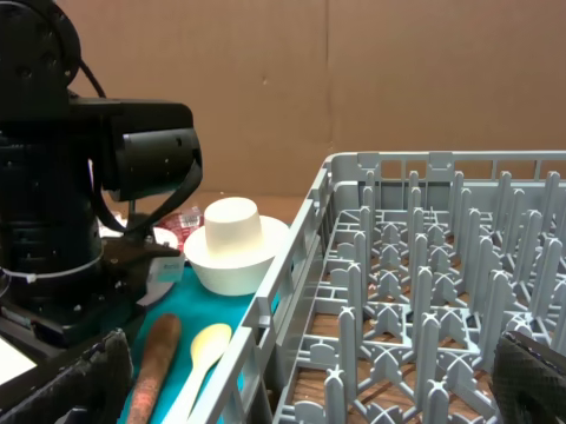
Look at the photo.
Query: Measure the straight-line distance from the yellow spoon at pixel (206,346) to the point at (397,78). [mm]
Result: roughly 434 millimeters
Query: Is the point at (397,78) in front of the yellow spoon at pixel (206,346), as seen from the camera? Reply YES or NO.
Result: NO
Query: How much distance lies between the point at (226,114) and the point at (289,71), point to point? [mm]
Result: roughly 133 millimeters
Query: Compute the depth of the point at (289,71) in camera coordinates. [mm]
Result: roughly 584 millimeters
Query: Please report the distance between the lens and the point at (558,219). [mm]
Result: roughly 413 millimeters
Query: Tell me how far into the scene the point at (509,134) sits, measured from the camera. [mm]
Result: roughly 521 millimeters
